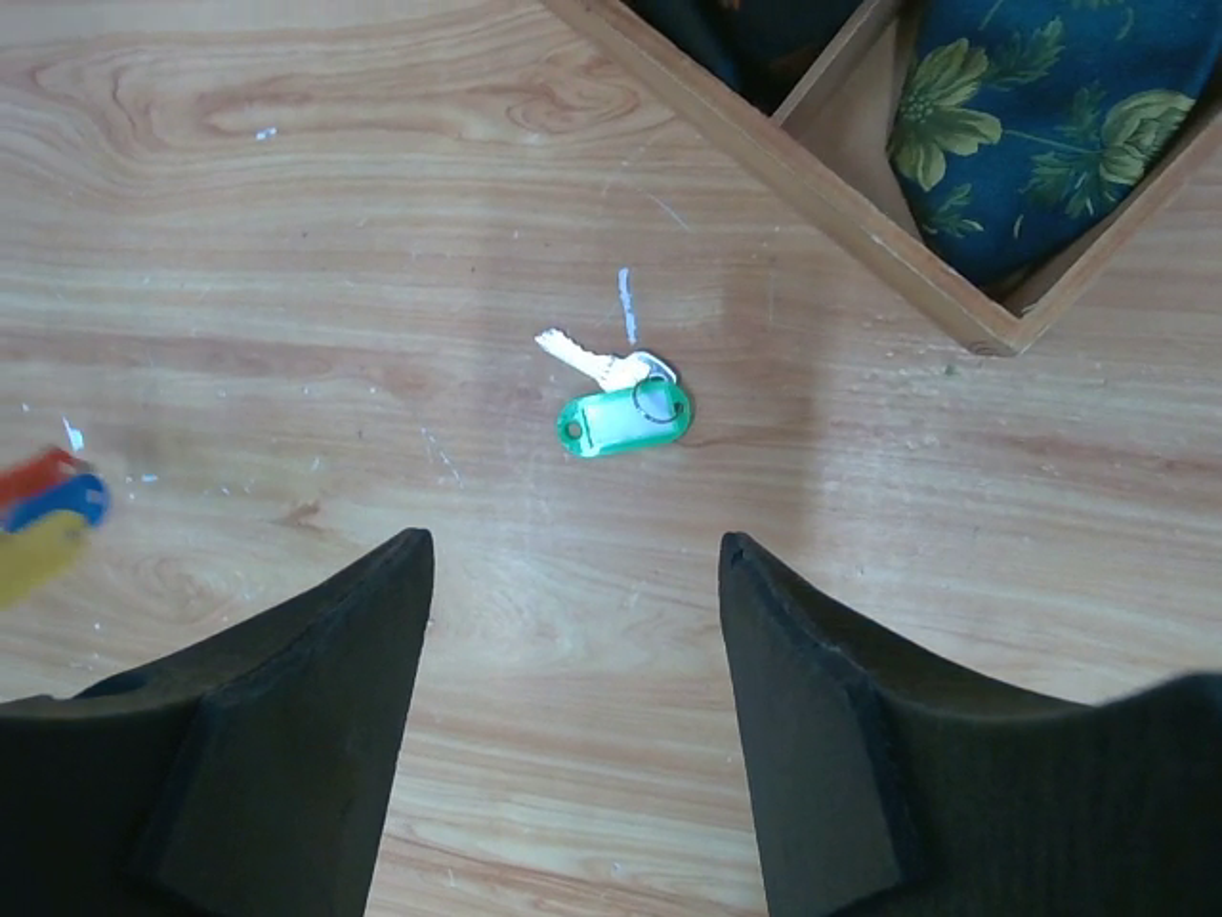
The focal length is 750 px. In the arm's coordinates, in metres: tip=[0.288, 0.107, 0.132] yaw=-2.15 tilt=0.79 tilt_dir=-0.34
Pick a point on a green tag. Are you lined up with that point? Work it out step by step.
Green tag: pixel (646, 415)
Where the gripper would land if lowered straight down: (664, 474)
Error right in the picture ≈ -0.005 m
Error up in the picture ≈ 0.022 m
Picture right, in the arm's axes = (cos(yaw), sin(yaw)) = (cos(-2.15), sin(-2.15)) = (-0.547, -0.837)
Picture up, in the arm's axes = (-sin(yaw), cos(yaw)) = (0.837, -0.547)
Move = error right × picture right + error up × picture up = -0.005 × (-0.547, -0.837) + 0.022 × (0.837, -0.547) = (0.021, -0.008) m
New position = tip + move = (0.288, 0.107) + (0.021, -0.008) = (0.309, 0.099) m
Length of the move = √(0.021² + (-0.008)²) = 0.022 m
Lined up (within 0.02 m)? 0.022 ≥ 0.02, so no
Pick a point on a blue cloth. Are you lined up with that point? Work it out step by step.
Blue cloth: pixel (1041, 106)
Where the gripper would land if lowered straight down: (664, 474)
Error right in the picture ≈ 0.106 m
Error up in the picture ≈ 0.108 m
Picture right, in the arm's axes = (cos(yaw), sin(yaw)) = (cos(-2.15), sin(-2.15)) = (-0.547, -0.837)
Picture up, in the arm's axes = (-sin(yaw), cos(yaw)) = (0.837, -0.547)
Move = error right × picture right + error up × picture up = 0.106 × (-0.547, -0.837) + 0.108 × (0.837, -0.547) = (0.032, -0.148) m
New position = tip + move = (0.288, 0.107) + (0.032, -0.148) = (0.320, -0.041) m
Length of the move = √(0.032² + (-0.148)²) = 0.151 m
Lined up (within 0.02 m)? 0.151 ≥ 0.02, so no
